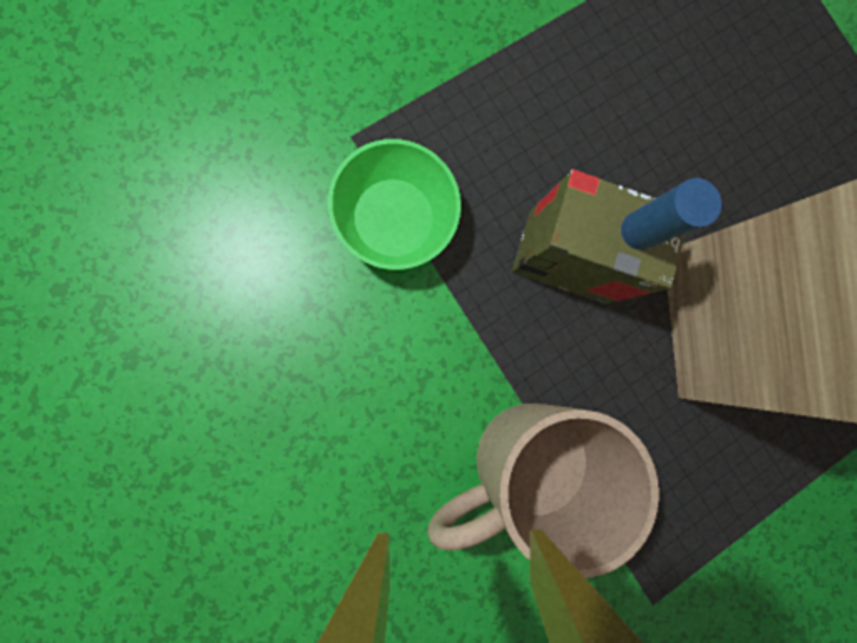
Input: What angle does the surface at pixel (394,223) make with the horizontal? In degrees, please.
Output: 0 degrees
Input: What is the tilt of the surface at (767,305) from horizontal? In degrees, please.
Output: 90 degrees
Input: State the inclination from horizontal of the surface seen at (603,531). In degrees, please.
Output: 87 degrees
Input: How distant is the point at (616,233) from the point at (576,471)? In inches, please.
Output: 5.5 inches
